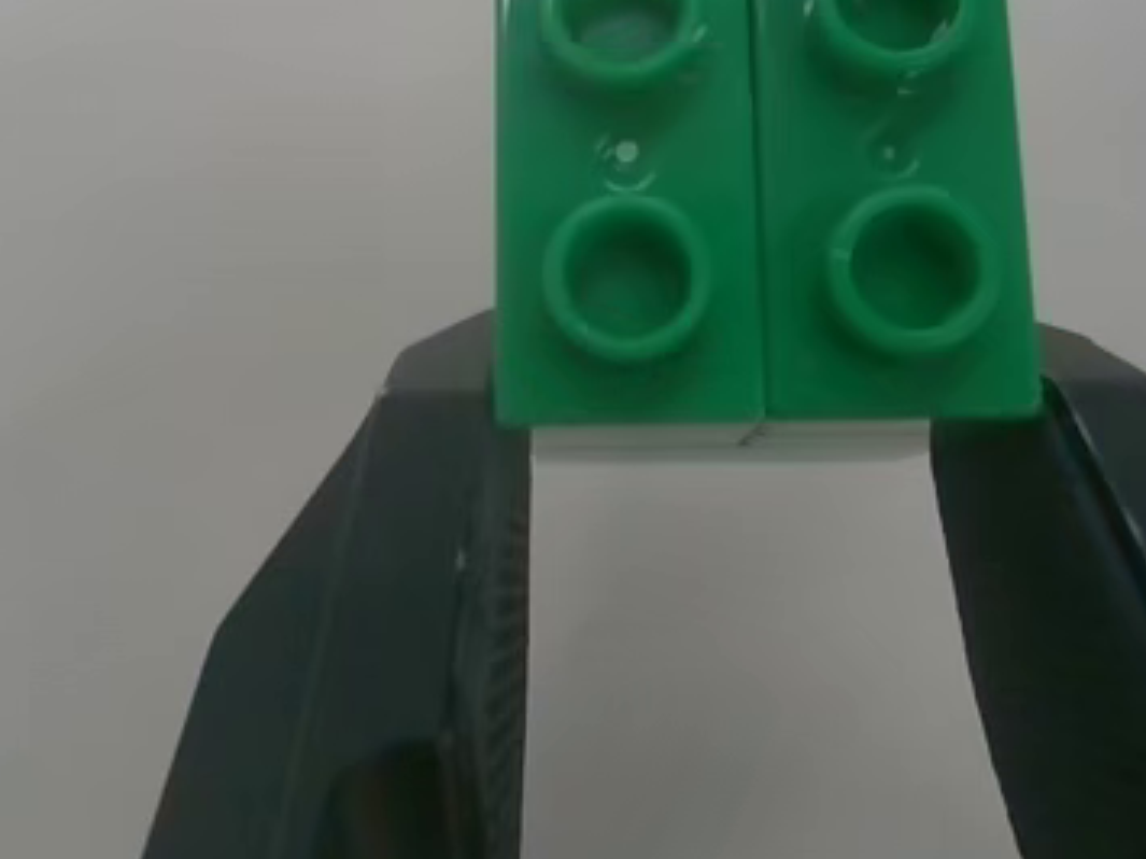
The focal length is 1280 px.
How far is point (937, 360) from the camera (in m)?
0.074
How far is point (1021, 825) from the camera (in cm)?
8.1
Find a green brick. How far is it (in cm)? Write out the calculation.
Location: (627, 208)
Edge pixels: (498, 172), (753, 172)
Size in the image = 753 − 498 = 255 px
Actual size ≈ 1.6 cm
Distance from the camera = focal length × actual size ÷ size in the image = 1280 × 1.6 ÷ 255 = 8.0 cm
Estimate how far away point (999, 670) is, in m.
0.084
